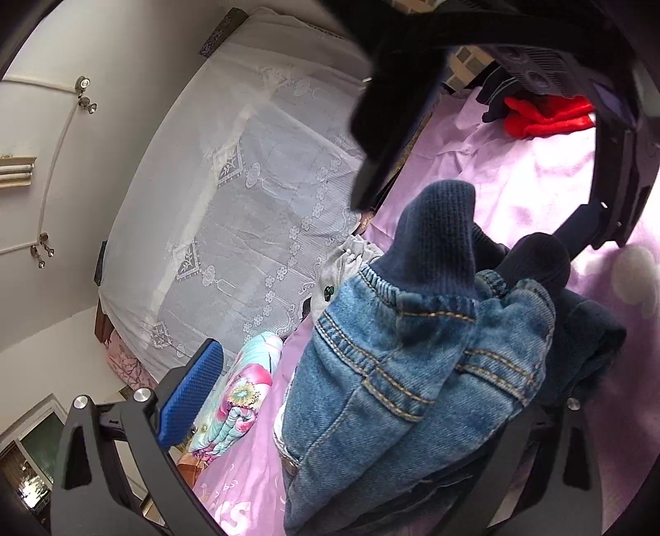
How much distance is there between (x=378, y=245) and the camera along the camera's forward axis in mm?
653

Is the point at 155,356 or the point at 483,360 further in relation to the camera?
the point at 155,356

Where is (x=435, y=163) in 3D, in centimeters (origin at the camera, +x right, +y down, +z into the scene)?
(27.6, -27.4, 56.2)

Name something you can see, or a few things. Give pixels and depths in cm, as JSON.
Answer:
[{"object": "jeans", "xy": [396, 371], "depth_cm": 6.4}]

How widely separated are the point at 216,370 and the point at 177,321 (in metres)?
1.17

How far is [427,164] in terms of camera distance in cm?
61.1

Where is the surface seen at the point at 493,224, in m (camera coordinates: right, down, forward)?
(0.184, -0.052, 0.234)

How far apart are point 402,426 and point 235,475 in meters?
0.49

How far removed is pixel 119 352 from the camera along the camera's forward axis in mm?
1358

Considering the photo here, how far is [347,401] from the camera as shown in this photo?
0.225ft

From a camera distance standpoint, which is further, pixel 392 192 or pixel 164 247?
pixel 164 247

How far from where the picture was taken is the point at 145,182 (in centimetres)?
97.7

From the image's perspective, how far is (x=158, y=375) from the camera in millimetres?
1118

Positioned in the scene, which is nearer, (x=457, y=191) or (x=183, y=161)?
(x=457, y=191)

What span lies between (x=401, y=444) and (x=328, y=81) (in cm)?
100.7

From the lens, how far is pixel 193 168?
918 mm

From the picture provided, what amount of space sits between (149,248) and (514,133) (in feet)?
4.55

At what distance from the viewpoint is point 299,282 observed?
3.170 feet
